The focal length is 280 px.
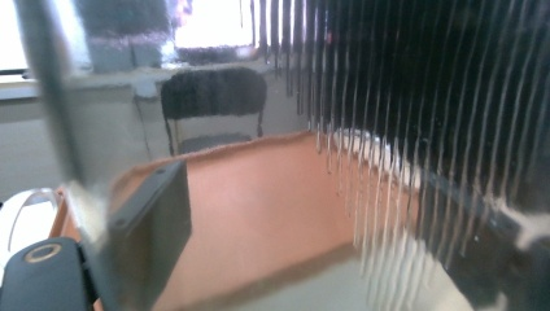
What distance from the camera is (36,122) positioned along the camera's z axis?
1.164 meters

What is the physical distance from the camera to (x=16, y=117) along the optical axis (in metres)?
1.129

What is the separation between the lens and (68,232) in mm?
178

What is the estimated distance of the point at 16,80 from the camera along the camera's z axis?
1.108 m

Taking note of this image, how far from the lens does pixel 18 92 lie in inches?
43.80

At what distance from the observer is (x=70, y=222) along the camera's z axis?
0.619 ft

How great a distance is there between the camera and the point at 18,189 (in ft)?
3.948
